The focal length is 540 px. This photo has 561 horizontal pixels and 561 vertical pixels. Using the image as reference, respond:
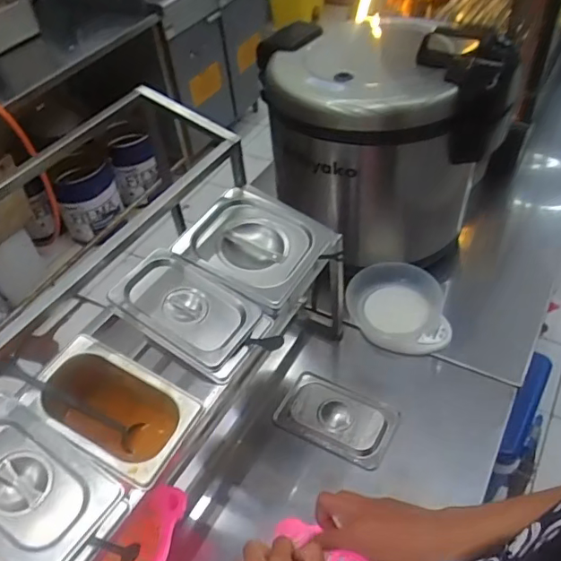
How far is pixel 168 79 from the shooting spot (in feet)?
8.52

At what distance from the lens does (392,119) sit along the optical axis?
0.78 metres

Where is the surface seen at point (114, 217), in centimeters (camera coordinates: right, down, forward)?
(-77.0, -29.2, 248.4)

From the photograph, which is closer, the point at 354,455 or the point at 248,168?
the point at 354,455

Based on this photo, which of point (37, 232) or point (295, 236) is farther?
point (37, 232)

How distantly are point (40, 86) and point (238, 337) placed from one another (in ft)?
5.33

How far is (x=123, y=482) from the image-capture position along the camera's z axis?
0.54 meters

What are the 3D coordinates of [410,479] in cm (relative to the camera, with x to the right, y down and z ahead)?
(18.8, 28.8, 77.5)

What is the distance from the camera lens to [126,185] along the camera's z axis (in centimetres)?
255.9

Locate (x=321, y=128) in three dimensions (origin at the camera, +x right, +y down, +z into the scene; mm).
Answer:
(61, -229, 807)

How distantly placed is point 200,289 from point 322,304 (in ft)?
1.09

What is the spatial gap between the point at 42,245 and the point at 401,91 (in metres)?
2.07

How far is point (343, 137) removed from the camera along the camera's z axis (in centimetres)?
80.0

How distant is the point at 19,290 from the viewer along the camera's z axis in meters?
2.23

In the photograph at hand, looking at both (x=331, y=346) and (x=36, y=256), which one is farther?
(x=36, y=256)

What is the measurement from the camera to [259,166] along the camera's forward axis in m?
2.83

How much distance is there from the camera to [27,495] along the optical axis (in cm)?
52.4

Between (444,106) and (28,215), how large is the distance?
7.071 ft

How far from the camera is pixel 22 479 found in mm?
530

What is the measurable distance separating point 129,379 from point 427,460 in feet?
1.48

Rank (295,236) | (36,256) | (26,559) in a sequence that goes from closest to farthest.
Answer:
(26,559) < (295,236) < (36,256)

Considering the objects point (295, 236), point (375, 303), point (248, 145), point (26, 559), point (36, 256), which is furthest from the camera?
point (248, 145)

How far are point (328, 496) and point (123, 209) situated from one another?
2216 millimetres
